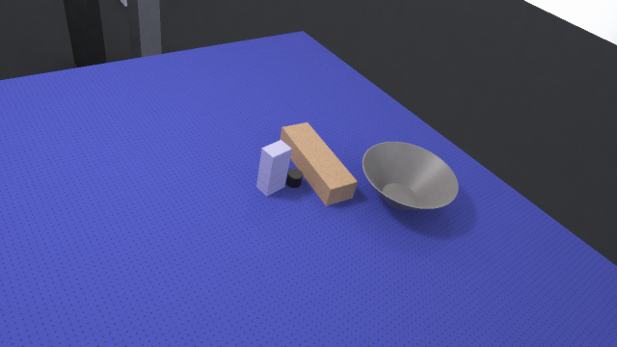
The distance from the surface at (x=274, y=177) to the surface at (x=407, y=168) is 259 mm.
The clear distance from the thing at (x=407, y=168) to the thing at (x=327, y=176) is 18 mm.
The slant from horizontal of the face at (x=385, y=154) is 49 degrees.
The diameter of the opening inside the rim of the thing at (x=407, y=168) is 164 mm.
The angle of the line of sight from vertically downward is 49 degrees.
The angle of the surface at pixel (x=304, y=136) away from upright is 90 degrees.
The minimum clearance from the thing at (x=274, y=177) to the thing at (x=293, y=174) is 7 mm.
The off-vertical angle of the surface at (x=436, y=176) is 41 degrees.
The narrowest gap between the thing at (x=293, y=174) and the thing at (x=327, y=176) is 12 mm.
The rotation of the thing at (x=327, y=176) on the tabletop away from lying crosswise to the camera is 60 degrees.
